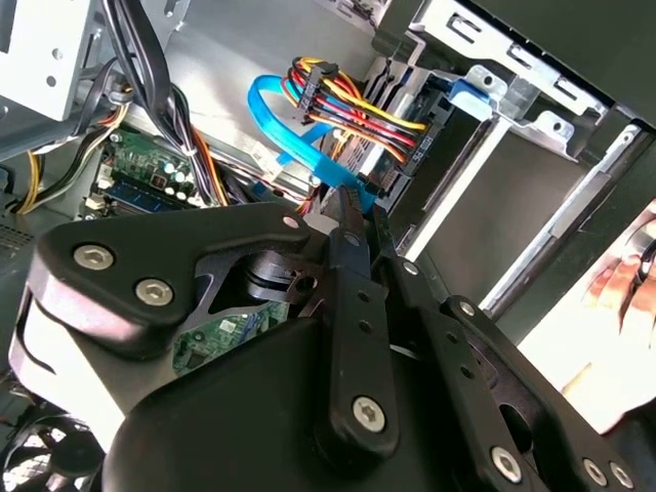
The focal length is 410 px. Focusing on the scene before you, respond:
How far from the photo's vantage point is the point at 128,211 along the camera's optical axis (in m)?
0.315

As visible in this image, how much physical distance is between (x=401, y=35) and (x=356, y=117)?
0.034m

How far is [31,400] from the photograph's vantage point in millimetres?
330

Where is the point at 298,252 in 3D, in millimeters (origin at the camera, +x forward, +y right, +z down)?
(115, -8, 3)

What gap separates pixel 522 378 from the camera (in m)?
0.101

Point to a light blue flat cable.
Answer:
[282, 127]

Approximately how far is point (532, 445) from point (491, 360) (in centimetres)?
2.2

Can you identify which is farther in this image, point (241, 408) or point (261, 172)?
point (261, 172)

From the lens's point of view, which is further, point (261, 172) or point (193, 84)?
point (193, 84)

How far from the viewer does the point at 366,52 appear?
0.291 metres

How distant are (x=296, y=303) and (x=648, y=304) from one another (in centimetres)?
36.8

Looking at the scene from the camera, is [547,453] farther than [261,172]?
No

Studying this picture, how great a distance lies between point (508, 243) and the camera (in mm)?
221

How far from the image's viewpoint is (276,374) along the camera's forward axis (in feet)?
0.243

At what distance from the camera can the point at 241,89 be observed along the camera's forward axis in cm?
30.1

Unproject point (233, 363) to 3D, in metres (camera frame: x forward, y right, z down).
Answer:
(0.073, -0.017, 0.022)

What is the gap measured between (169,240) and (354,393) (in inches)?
1.92

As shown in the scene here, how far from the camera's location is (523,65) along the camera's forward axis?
14.1 cm
